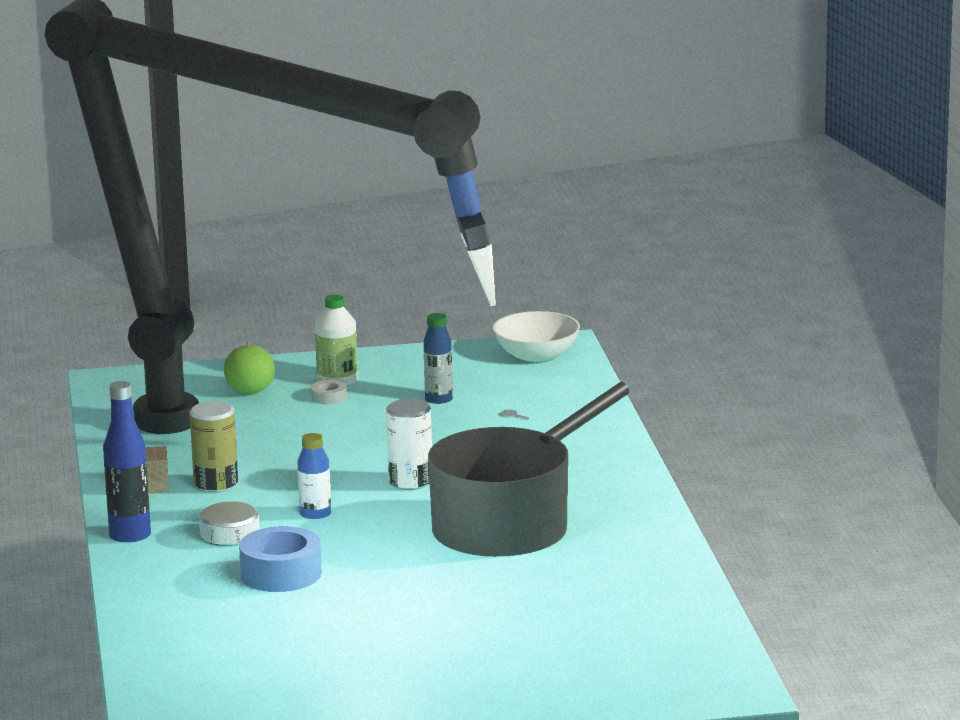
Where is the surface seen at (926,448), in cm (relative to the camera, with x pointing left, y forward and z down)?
(-91.1, 654.2, 18.1)

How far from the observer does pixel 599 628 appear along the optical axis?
4293mm

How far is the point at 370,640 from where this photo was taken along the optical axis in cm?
427.4

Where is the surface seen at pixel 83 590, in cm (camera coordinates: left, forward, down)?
(74.3, 600.7, 43.2)

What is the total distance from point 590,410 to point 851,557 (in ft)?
5.04

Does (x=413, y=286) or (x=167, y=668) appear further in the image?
(x=413, y=286)

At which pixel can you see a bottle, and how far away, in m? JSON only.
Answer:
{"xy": [437, 361], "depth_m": 5.005}

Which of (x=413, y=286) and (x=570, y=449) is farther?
(x=413, y=286)

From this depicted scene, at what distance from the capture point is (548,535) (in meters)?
4.53

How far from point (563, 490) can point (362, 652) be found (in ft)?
1.47

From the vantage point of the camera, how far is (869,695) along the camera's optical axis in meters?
5.55

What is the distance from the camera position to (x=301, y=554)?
4415 mm

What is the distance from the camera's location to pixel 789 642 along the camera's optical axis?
5.75 meters

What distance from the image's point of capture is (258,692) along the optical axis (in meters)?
4.14

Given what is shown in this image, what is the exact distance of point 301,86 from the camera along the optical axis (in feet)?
15.32

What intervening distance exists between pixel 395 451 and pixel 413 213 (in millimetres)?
3294

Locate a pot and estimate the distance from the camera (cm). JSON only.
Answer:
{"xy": [505, 485], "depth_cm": 446.4}

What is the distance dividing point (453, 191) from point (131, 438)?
0.59 m

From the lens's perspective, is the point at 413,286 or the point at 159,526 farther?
the point at 413,286
